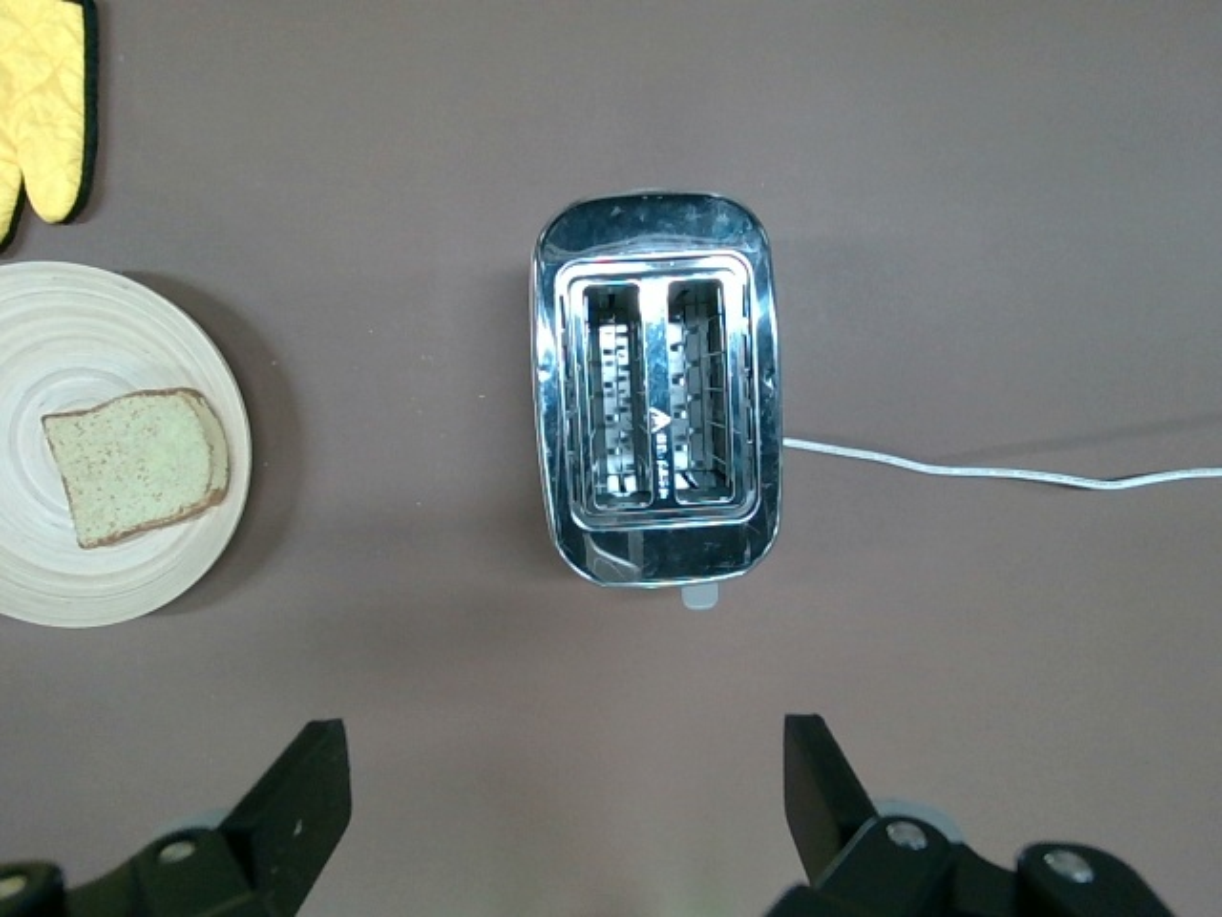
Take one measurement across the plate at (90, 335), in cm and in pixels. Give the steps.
Actual size ≈ 28.5 cm
Edge pixels: (126, 279), (126, 619)
Size in the image = 619 - 279 = 340 px
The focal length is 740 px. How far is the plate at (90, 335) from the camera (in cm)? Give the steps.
Depth = focal length × actual size / size in the image = 740 × 28.5 / 340 = 62.0 cm
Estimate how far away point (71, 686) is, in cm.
66.8
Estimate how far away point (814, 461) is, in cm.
65.0
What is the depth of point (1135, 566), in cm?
66.4
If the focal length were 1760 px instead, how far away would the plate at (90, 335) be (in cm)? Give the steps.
Depth = focal length × actual size / size in the image = 1760 × 28.5 / 340 = 147.5 cm
